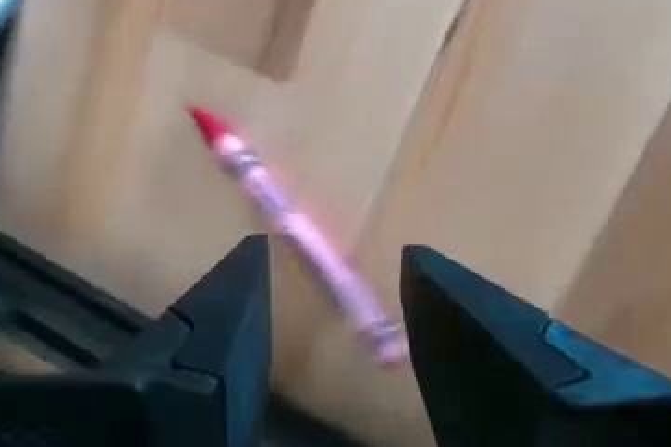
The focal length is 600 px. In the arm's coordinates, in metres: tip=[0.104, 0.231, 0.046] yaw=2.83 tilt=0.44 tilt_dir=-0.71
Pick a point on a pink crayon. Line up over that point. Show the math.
Pink crayon: at (353, 298)
Where the gripper would land: (420, 195)
Gap right in the picture: about -0.018 m
Gap up in the picture: about -0.032 m
Picture right, in the arm's axes = (cos(yaw), sin(yaw)) = (cos(2.83), sin(2.83)) = (-0.952, 0.307)
Picture up, in the arm's axes = (-sin(yaw), cos(yaw)) = (-0.307, -0.952)
Move = gap right * picture right + gap up * picture up = -0.018 * (-0.952, 0.307) + (-0.032) * (-0.307, -0.952) = (0.027, 0.025) m
Target = tip + move = (0.104, 0.231) + (0.027, 0.025) = (0.131, 0.256) m
Length of the move = sqrt(0.027^2 + 0.025^2) = 0.037 m
Lined up already (within 0.02 m)? 0.037 >= 0.02, so no
